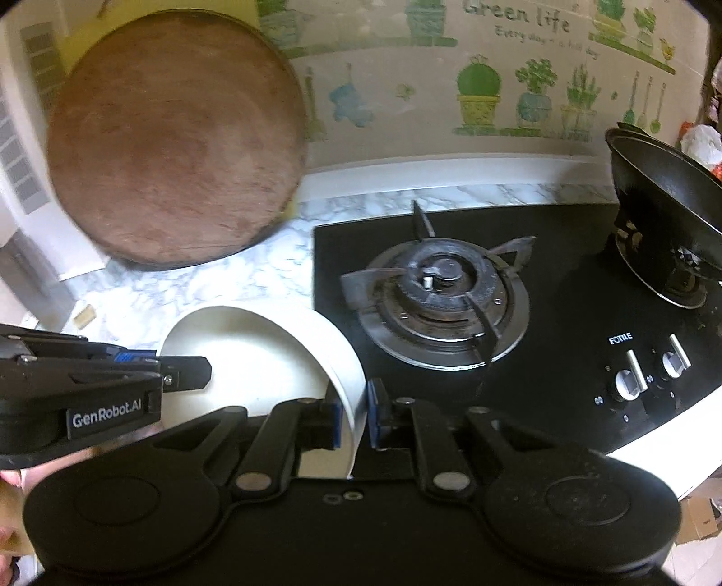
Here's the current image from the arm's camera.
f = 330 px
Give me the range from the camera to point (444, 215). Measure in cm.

It's about 50 centimetres away.

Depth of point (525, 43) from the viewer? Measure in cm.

About 37 centimetres from the camera.

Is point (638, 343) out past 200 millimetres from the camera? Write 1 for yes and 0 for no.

1

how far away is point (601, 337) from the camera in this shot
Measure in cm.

The camera is 32 centimetres from point (601, 337).

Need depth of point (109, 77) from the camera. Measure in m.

About 0.24 metres from the camera.

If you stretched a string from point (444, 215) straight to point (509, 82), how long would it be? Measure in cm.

Close to 27 centimetres.

